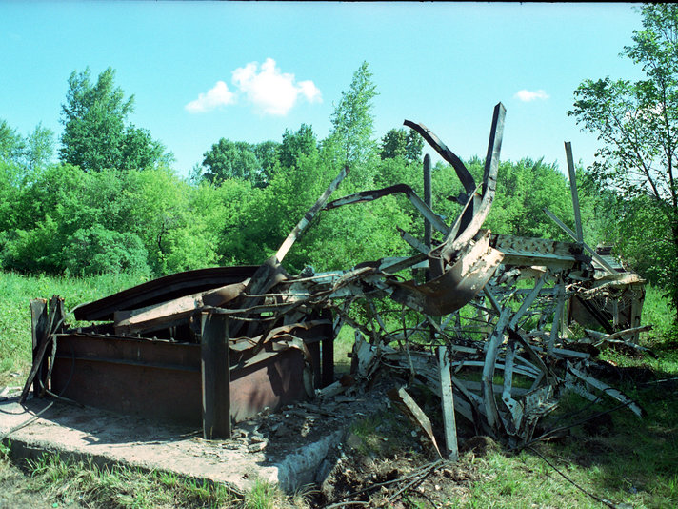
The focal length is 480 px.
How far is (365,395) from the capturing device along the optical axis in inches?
297

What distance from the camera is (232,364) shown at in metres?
5.90

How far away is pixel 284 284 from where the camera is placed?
246 inches

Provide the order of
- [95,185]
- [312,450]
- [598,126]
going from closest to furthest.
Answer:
1. [312,450]
2. [598,126]
3. [95,185]

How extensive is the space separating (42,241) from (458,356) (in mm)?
25204

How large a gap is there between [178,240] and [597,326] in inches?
771

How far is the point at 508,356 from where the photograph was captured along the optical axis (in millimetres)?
6614

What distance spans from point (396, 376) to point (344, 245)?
1171cm

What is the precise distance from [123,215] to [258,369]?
22913mm

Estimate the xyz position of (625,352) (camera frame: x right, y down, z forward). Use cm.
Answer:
(700, 239, 1173)

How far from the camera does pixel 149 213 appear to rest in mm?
26161

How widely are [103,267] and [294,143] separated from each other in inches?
1060

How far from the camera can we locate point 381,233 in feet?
69.3

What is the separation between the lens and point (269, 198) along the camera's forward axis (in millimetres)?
23622

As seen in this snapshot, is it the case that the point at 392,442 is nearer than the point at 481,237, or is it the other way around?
the point at 481,237

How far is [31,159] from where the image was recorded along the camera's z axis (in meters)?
42.4

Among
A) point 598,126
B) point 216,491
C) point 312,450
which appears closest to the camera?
point 216,491

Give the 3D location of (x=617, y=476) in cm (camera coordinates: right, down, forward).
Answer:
(327, 260, 564)

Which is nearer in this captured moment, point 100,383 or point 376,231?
point 100,383

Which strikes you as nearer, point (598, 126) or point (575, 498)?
point (575, 498)

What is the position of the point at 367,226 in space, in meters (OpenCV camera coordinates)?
(1.21, -1.21, 20.71)

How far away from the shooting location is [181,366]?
235 inches

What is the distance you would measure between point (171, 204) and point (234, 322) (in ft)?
71.7
